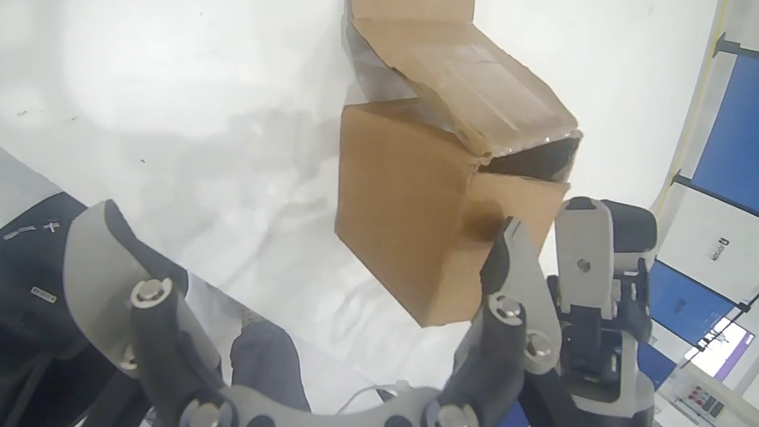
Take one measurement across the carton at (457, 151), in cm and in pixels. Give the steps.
Real size ≈ 10.7 cm
Edges: (340, 144), (573, 158)
Size in the image = √((573 − 340)² + (158 − 144)²) = 233 px
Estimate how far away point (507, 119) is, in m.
0.122
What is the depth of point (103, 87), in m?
0.112
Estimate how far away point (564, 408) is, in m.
0.074
